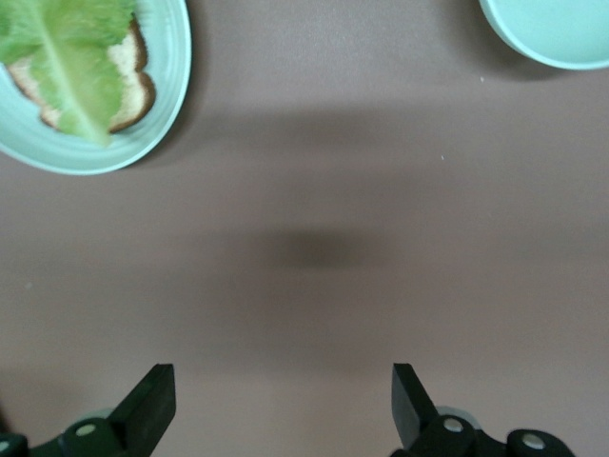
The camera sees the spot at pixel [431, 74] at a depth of 26.6 cm.
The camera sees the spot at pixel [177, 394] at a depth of 40.3 cm.
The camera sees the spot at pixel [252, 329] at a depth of 36.0 cm.
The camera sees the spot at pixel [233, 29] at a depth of 26.4 cm.
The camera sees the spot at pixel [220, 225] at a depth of 32.2 cm.
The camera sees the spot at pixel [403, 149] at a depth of 28.7 cm.
